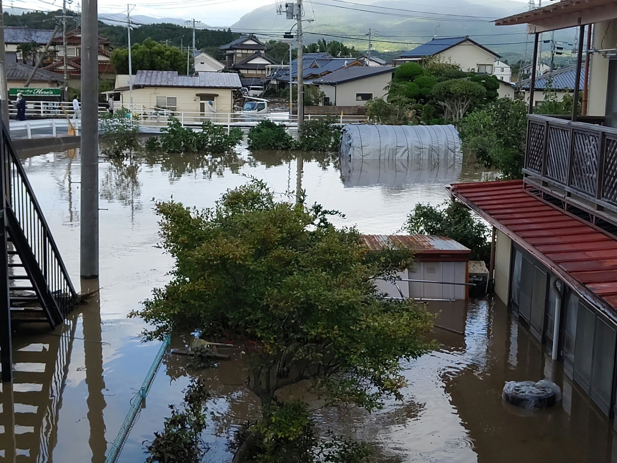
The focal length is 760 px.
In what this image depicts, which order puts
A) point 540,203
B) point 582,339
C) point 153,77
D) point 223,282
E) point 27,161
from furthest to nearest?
point 153,77, point 27,161, point 540,203, point 582,339, point 223,282

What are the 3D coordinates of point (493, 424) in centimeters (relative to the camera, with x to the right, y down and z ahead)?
(214, 222, 866)

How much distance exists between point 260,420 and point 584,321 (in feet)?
14.3

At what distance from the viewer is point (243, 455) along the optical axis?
7285 mm

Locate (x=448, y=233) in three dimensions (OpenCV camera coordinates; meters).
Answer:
(2.91, 0.04, 15.59)

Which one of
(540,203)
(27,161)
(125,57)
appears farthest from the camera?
(125,57)

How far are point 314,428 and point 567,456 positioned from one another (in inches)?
106

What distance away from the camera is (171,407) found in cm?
814

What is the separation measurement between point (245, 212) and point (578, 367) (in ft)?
17.3

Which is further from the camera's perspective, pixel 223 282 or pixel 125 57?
pixel 125 57

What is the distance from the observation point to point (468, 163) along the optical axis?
1390 inches

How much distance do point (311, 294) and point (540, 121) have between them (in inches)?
268

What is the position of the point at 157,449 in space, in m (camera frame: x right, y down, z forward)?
(-1.47, 2.12, 7.43)

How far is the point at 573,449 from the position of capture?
798 centimetres

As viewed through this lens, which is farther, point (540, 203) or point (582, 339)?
point (540, 203)

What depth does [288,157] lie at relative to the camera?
36151mm

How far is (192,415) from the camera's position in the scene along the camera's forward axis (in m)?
7.48

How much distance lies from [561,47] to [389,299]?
30.2 m

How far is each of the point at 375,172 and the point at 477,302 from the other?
1776cm

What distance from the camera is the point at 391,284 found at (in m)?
13.3

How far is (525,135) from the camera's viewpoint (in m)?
14.8

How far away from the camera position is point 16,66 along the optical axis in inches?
2402

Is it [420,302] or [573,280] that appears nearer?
[573,280]
